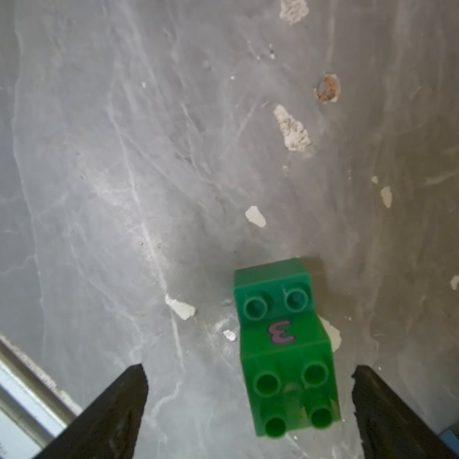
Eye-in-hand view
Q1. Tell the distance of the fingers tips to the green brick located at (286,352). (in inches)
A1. 0.8in

